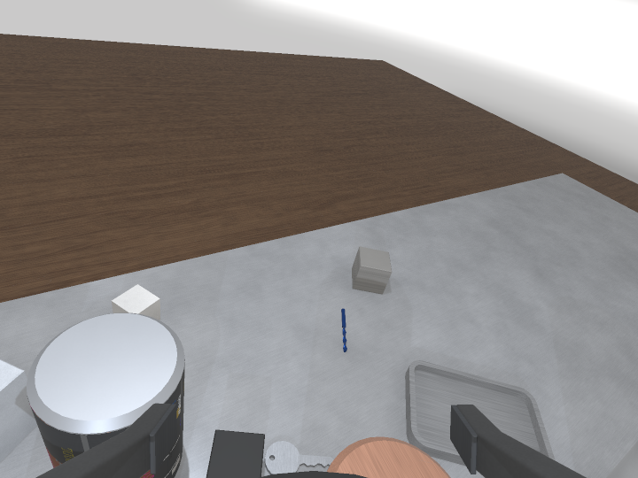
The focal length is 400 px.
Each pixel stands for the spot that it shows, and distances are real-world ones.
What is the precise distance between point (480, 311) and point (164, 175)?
79.02 inches

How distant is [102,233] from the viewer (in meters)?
1.695

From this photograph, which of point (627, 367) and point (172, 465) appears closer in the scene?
point (172, 465)

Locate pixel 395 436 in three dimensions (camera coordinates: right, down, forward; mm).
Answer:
(63, 162, 329)

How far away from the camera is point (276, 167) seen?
249.9cm

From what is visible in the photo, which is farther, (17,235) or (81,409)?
(17,235)

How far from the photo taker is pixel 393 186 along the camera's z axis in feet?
8.655

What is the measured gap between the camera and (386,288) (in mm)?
478

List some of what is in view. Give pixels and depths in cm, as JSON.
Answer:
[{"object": "block", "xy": [371, 270], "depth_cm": 44.6}, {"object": "can", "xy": [106, 383], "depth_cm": 20.1}, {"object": "key", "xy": [291, 458], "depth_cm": 29.5}, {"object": "cube", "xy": [236, 455], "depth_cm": 26.0}, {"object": "tray", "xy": [466, 388], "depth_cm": 38.0}]

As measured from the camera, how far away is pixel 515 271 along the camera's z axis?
0.565 m

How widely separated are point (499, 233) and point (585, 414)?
0.314 metres

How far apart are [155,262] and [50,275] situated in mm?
354

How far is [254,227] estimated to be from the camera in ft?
6.400

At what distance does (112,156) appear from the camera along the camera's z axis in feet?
7.226

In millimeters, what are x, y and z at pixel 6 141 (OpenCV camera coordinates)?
(-1629, -511, 2102)

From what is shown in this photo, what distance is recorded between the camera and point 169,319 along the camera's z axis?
1.234ft

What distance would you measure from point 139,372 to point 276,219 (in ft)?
6.055

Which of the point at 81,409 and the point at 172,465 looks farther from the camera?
the point at 172,465
